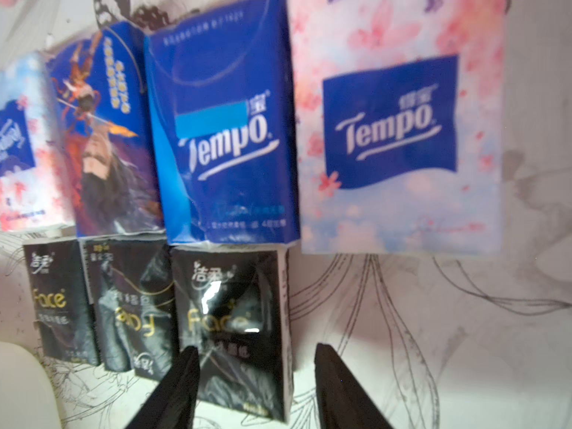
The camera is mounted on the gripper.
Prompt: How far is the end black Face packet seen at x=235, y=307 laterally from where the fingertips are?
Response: 0.009 m to the left

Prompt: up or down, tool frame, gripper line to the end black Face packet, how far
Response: 0.017 m up

